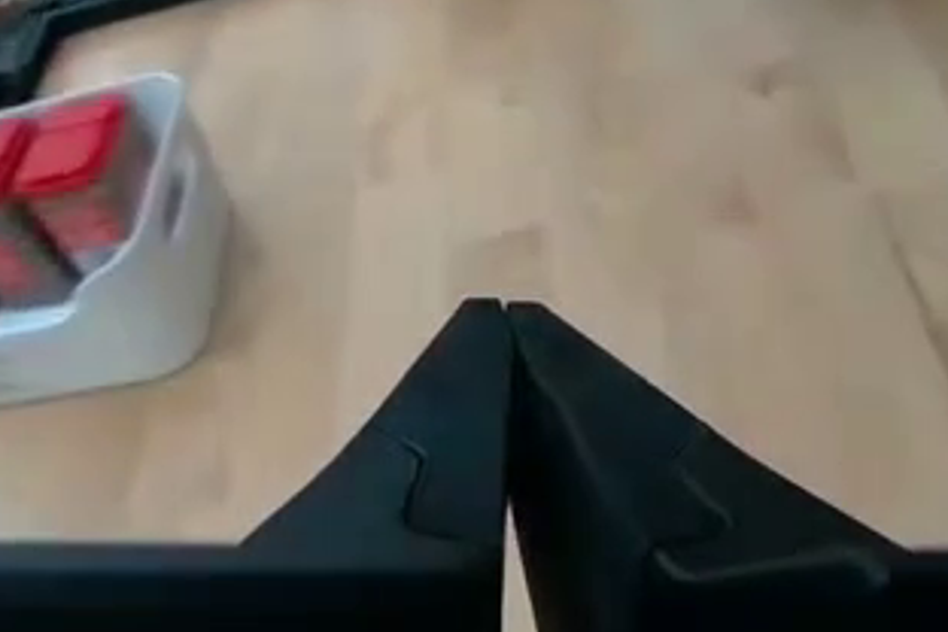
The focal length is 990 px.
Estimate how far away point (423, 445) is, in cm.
7.1
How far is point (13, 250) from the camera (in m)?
0.49
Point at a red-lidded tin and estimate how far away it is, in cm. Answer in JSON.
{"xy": [89, 159], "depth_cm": 46.4}
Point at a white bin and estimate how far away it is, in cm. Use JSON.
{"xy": [104, 341], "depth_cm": 44.2}
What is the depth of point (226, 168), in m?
0.57
